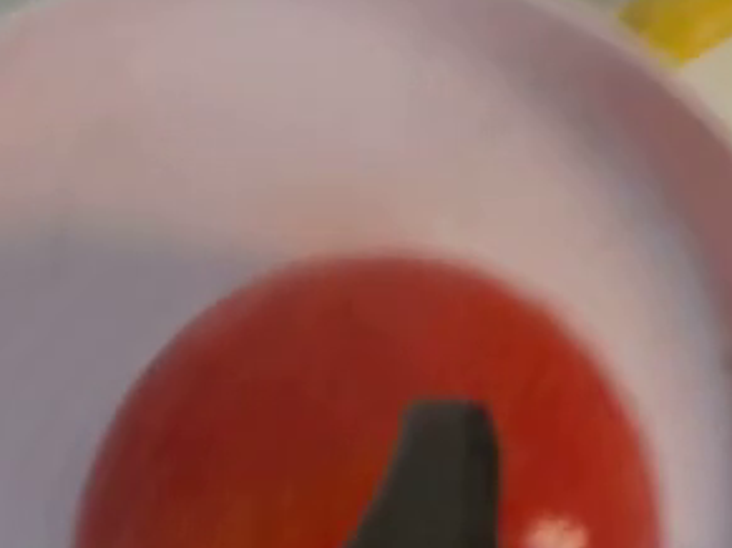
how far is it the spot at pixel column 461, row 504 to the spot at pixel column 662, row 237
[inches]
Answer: They're about 6.4 in apart.
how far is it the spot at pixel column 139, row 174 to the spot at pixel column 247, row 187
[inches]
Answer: They're about 0.7 in apart.
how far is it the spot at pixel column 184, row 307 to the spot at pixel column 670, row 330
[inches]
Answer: They're about 3.1 in apart.
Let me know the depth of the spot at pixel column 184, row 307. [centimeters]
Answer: It's roughly 25.0 cm from the lens.
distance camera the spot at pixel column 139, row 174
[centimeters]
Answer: About 24.6 cm.
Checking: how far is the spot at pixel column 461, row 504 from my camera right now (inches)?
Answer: Estimated at 3.7 in.
